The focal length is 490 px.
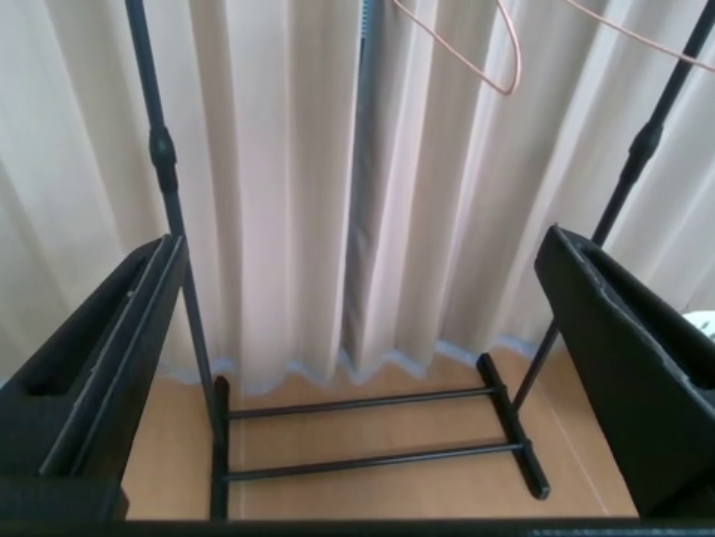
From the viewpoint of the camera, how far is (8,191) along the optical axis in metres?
0.857

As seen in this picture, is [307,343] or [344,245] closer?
[344,245]

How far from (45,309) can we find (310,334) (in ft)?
2.119

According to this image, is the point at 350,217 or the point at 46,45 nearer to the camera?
the point at 46,45

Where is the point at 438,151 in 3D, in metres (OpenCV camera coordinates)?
(0.159, -0.234, 0.985)

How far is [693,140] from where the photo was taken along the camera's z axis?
108.4cm

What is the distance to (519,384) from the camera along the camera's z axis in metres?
1.429

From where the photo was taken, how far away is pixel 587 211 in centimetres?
118.1

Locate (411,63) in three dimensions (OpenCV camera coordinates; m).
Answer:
(0.090, -0.348, 0.831)

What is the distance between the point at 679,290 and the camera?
145.8cm

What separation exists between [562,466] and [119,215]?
119.6 cm

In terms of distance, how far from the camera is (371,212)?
1.023m

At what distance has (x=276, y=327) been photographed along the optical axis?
1.248 meters

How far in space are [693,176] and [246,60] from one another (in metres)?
0.998

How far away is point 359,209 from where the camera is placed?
3.390 ft

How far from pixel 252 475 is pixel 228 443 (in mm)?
107

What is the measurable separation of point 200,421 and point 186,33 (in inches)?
36.91

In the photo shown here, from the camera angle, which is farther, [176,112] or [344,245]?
[344,245]

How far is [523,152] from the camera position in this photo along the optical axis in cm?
102.9

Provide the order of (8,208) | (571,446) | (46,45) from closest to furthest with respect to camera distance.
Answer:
(46,45) < (8,208) < (571,446)

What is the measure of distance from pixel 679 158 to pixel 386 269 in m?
0.687

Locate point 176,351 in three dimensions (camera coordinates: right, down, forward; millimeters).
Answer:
(-480, 218, 1262)

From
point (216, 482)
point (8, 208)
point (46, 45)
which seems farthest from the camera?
point (216, 482)
